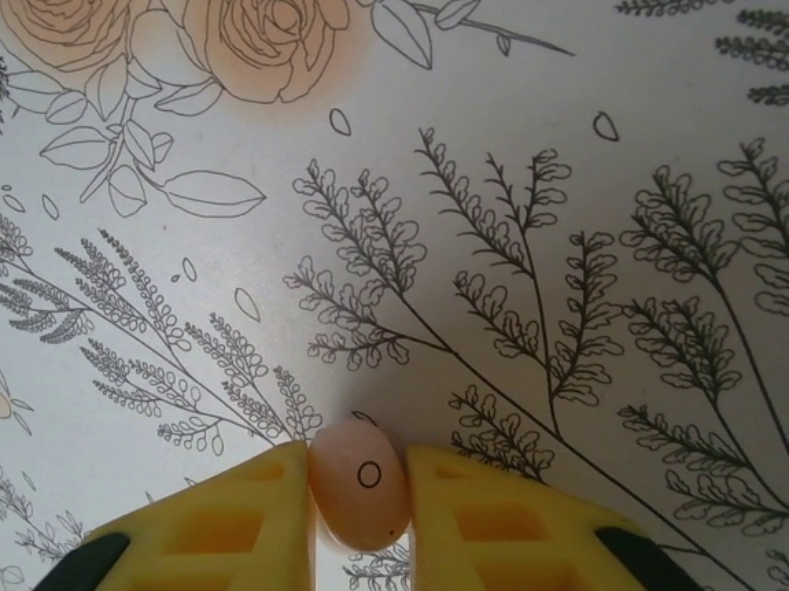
Question: How far are you from the pink earbud at pixel (357,494)? Measure from the fingertips.
Answer: Approximately 0.9cm.

